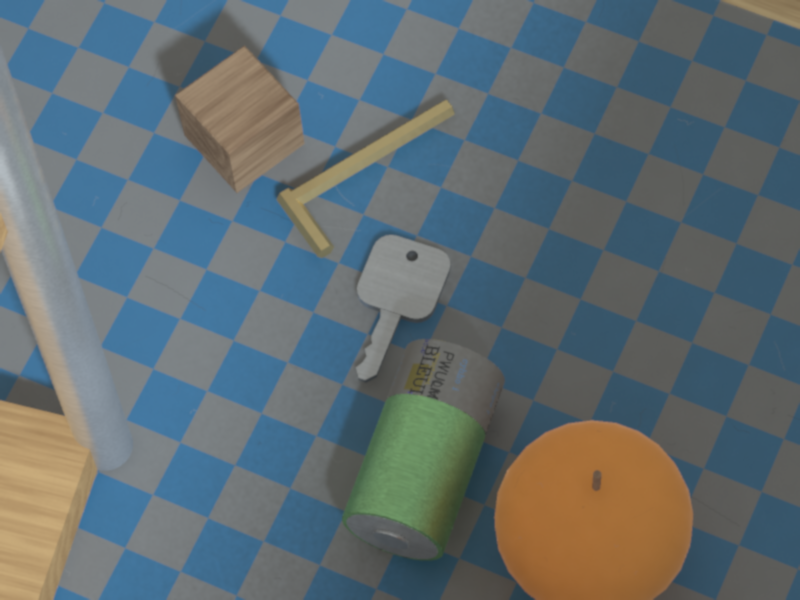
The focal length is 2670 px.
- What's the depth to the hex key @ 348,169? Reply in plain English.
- Roughly 0.89 meters.
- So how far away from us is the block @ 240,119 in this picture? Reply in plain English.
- Maybe 0.87 meters.
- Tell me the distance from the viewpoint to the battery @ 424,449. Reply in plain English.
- 0.81 meters or so.
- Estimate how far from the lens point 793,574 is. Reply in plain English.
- About 0.83 meters.
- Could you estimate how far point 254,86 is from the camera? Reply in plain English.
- Looks like 0.87 meters.
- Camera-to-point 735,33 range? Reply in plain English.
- 0.91 meters from the camera.
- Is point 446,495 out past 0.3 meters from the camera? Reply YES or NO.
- YES
